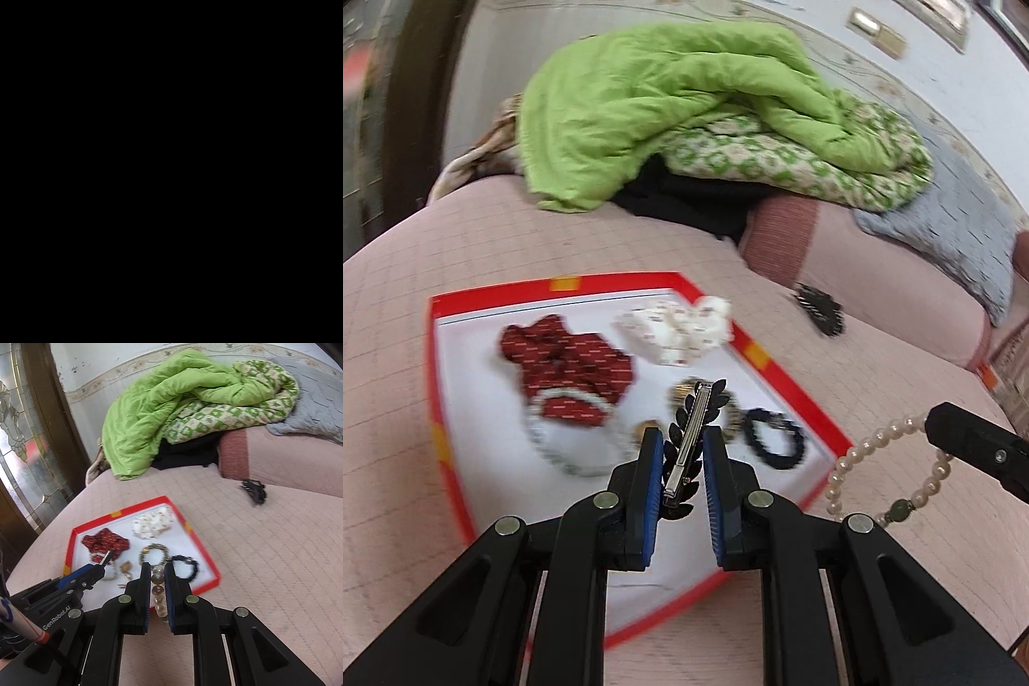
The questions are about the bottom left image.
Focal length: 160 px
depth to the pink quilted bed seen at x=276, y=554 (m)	0.26
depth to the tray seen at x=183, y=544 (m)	0.31
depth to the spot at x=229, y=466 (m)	0.52
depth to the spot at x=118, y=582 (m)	0.26
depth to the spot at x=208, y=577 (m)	0.25
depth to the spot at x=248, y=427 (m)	0.45
